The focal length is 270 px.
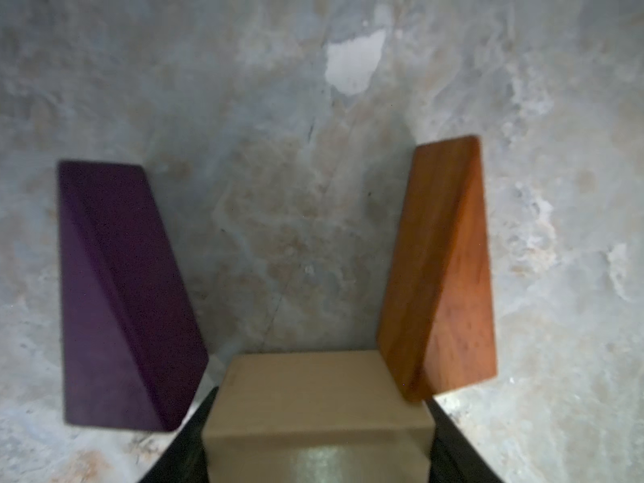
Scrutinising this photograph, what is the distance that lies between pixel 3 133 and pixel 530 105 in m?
0.152

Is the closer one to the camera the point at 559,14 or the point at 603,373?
the point at 559,14

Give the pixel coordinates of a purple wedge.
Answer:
(124,293)

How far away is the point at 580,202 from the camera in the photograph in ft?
0.312

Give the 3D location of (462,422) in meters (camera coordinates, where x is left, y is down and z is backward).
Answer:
(-0.059, 0.071, -0.113)

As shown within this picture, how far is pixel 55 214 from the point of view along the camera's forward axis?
0.078 meters

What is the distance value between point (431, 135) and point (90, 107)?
0.320 feet

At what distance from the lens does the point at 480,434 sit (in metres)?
0.115

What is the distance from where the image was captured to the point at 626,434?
12.5 cm

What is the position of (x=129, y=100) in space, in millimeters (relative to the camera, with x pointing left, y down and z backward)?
(53, -36, -74)

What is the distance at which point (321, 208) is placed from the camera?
0.086 meters

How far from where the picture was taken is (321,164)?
3.27 inches

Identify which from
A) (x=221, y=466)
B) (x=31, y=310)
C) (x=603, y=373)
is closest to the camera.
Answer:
(x=221, y=466)

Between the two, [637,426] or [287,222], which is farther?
[637,426]

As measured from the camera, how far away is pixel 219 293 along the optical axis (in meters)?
0.089

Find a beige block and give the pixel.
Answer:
(312,389)

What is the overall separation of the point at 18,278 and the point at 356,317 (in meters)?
0.107

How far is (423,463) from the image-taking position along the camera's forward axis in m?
0.064

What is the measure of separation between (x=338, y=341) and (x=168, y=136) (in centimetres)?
8.2

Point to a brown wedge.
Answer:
[437,272]
